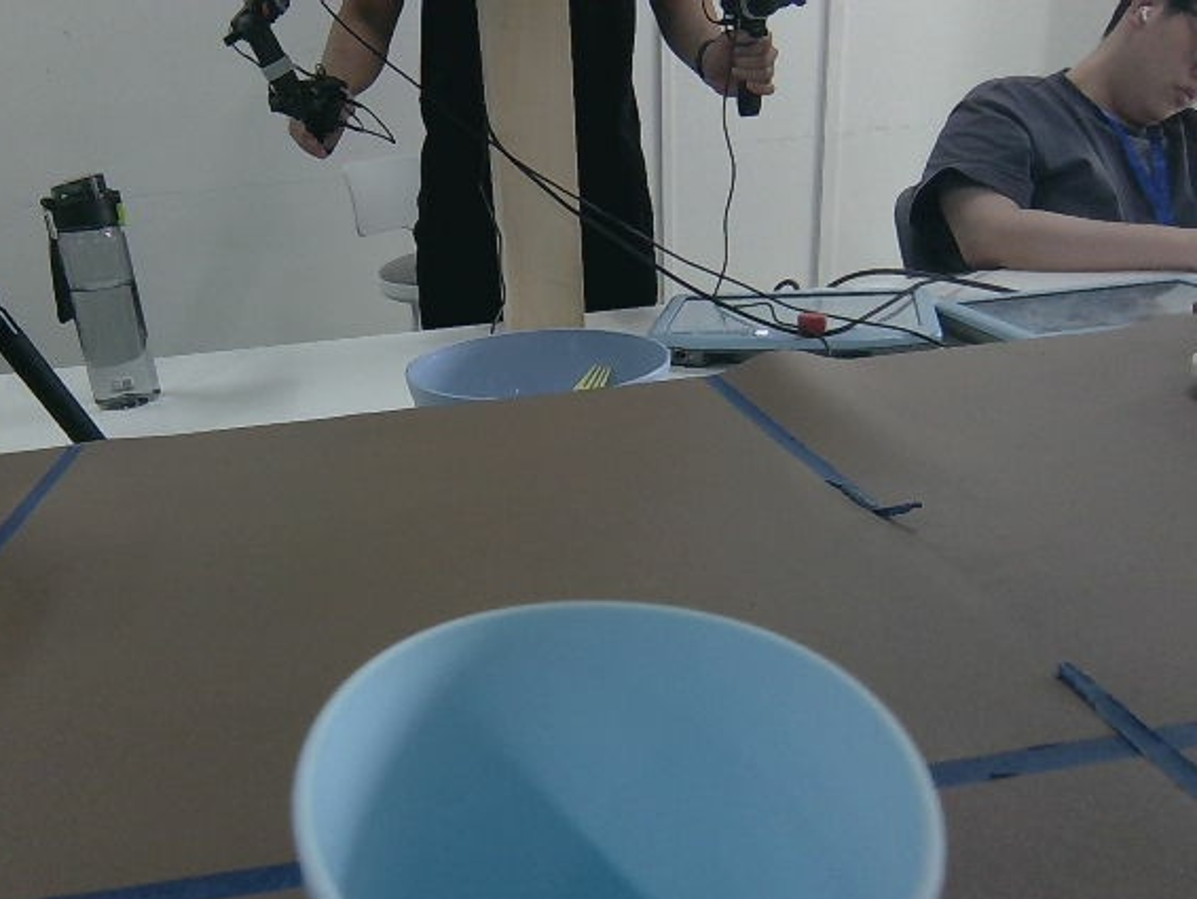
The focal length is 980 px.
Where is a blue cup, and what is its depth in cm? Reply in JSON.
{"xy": [542, 815], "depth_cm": 16.9}
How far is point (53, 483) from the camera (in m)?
0.544
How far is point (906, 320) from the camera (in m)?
1.012
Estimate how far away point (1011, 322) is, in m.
0.982
